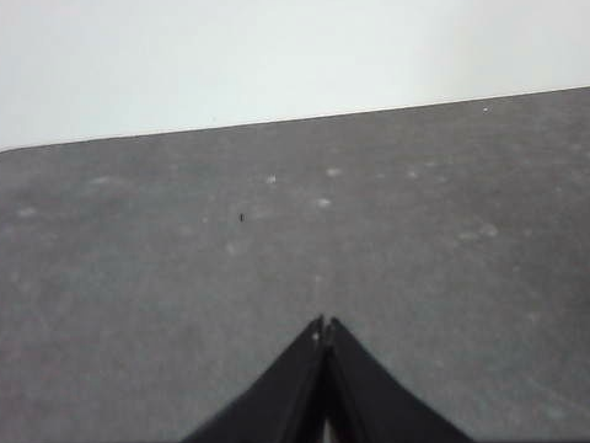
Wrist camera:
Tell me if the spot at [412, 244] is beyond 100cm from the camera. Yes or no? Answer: no
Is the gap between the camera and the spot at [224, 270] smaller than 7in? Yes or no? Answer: no
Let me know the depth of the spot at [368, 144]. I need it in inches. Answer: 25.6in
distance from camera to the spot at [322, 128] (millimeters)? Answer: 718mm
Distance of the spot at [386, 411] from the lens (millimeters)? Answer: 87mm
